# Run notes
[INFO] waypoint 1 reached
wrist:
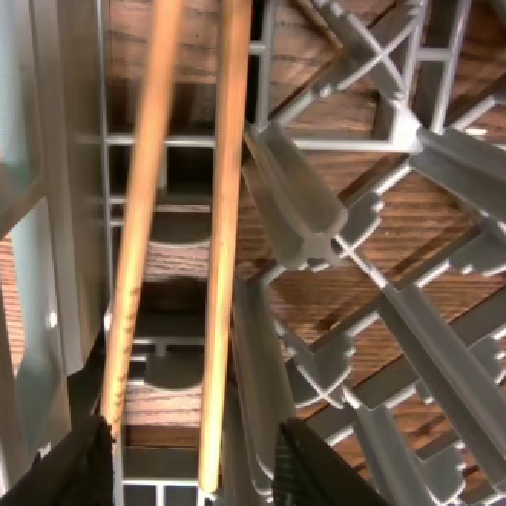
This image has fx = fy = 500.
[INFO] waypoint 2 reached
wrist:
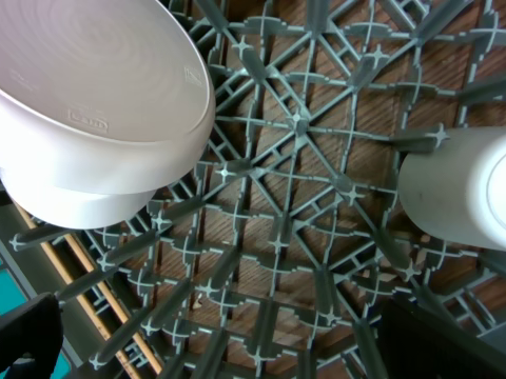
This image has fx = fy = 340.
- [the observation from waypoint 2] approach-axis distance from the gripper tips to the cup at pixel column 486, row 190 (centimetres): 6.9
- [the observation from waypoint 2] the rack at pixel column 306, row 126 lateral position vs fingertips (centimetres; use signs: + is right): 6.7
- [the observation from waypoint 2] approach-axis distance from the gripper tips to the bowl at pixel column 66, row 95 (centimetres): 8.2
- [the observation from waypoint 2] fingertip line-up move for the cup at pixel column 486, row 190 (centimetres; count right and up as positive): [12.1, 0.6]
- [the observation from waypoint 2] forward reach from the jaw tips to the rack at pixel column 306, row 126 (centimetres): 19.0
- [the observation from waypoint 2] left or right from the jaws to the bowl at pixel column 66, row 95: left
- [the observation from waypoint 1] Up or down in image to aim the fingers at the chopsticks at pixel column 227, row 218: up
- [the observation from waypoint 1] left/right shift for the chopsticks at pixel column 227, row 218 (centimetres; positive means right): 1.0
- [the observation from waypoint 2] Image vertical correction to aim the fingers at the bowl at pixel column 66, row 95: up
